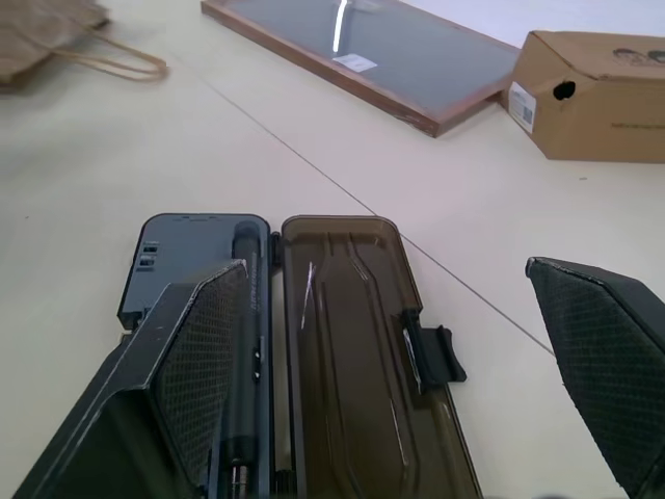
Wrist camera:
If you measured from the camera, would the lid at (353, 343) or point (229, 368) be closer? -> Point (229, 368).
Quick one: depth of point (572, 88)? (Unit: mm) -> 383 millimeters.
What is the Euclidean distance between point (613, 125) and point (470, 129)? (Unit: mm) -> 133 millimeters.
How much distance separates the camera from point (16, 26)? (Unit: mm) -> 372 millimeters.
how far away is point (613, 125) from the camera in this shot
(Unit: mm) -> 397 millimeters.
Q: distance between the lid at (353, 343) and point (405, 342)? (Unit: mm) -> 29 millimeters.
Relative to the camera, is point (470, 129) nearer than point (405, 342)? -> No.
